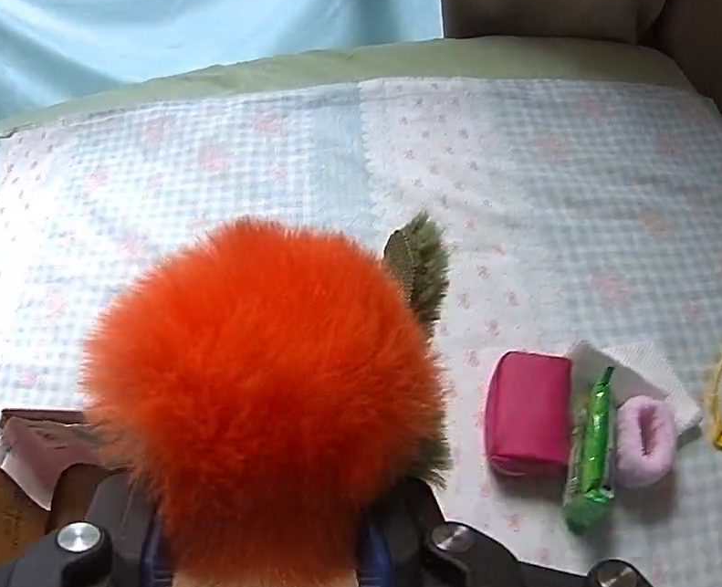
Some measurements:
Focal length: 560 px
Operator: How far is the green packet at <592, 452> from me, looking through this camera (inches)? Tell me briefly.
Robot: Maybe 15.1 inches.
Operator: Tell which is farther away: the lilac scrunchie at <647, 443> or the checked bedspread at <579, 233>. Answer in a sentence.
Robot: The checked bedspread sits farther back.
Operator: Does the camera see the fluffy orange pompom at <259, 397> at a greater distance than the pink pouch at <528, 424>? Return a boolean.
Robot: False
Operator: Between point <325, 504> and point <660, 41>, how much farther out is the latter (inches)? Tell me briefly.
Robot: Looks like 28.2 inches.
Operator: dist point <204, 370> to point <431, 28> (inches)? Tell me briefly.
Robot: 42.3 inches or so.
